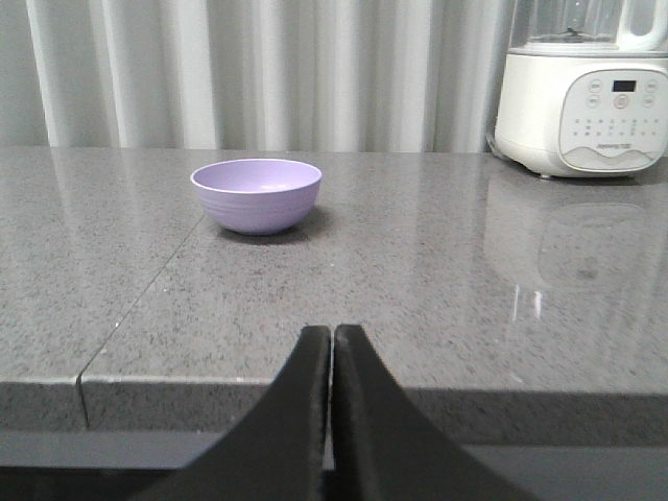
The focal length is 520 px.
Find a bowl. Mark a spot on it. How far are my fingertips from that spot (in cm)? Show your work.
Where the fingertips would meet: pixel (334, 363), depth ≈ 12.0 cm
Bowl: pixel (254, 195), depth ≈ 47.0 cm
Forward = object depth − fingertip depth = 47.0 − 12.0 = 35.0 cm
Right of the fingertips ≈ -7.2 cm
Down from the fingertips ≈ -6.5 cm
Total distance = √(forward² + right² + down²) = √(35.0² + (-7.2)² + (-6.5)²) = 36.3 cm
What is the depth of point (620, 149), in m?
0.680
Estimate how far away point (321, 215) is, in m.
0.586
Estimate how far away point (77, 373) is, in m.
0.317
